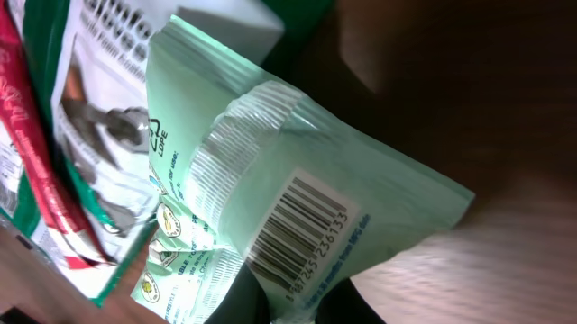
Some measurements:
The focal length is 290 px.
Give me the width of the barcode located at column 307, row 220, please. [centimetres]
1.6 centimetres
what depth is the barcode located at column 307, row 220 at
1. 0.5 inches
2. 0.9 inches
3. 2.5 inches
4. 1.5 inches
3. 2.5 inches
